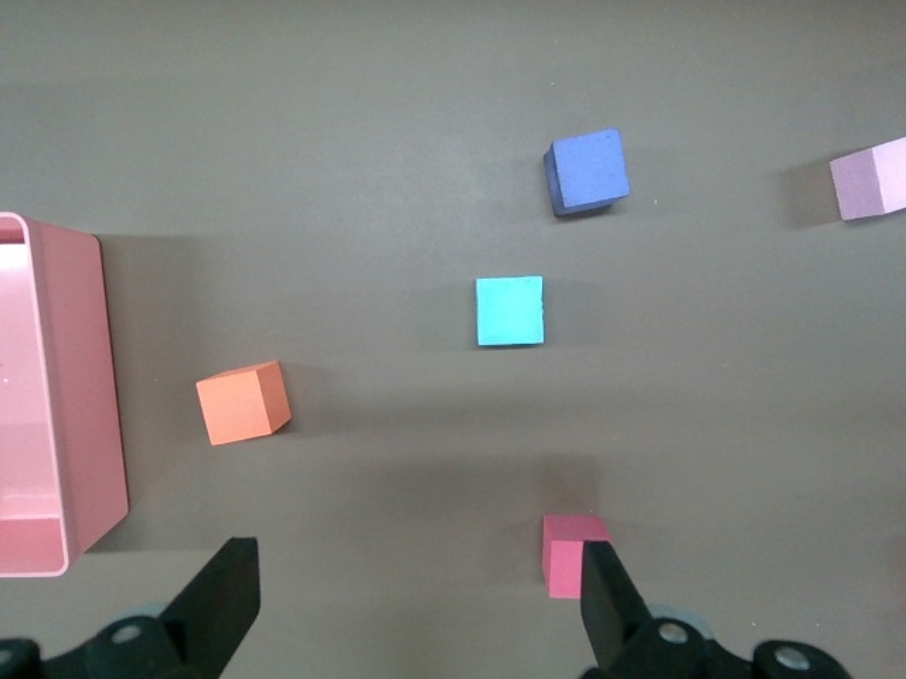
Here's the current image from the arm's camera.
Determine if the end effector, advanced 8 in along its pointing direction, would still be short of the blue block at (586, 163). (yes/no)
Yes.
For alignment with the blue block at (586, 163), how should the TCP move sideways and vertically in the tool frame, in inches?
4.8 in right / 7.6 in up.
